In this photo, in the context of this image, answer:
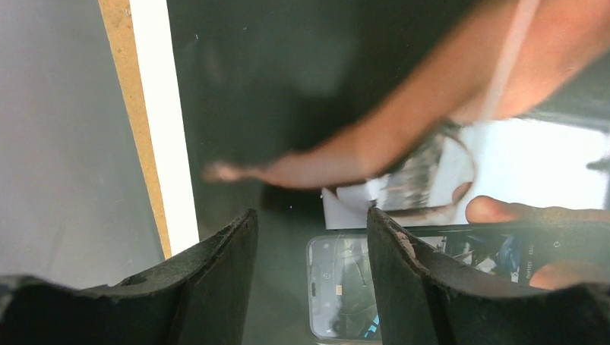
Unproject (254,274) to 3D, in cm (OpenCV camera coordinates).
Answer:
(-2.6, 5.2, 16.7)

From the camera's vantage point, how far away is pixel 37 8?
14.2 cm

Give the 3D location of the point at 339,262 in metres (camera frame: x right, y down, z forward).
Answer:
(0.017, 0.043, 0.155)

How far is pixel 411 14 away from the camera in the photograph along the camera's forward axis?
0.381ft

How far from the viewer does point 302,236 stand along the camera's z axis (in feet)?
0.505

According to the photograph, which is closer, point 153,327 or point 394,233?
point 153,327

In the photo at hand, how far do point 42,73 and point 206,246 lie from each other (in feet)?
0.384

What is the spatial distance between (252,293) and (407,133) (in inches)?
4.40

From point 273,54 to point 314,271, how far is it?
100 mm

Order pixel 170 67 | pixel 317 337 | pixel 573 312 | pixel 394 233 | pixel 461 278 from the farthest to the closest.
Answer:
1. pixel 317 337
2. pixel 170 67
3. pixel 394 233
4. pixel 461 278
5. pixel 573 312

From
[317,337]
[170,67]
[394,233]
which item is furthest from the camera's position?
[317,337]

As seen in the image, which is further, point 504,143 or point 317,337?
point 317,337

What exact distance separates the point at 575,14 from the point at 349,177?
0.316 feet

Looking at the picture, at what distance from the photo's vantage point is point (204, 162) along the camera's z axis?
0.152 meters

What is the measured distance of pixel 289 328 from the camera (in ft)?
0.569

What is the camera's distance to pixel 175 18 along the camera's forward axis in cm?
13.3

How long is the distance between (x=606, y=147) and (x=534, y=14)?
0.185 ft

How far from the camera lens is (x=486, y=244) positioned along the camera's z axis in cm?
13.8

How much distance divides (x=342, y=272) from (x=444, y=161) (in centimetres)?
7.0

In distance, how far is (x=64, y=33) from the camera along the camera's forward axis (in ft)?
0.480

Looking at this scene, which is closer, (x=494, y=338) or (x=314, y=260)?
(x=494, y=338)

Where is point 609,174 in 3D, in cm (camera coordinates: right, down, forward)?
(11.5, 0.1, 12.0)

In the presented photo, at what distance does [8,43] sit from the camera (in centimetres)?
13.7
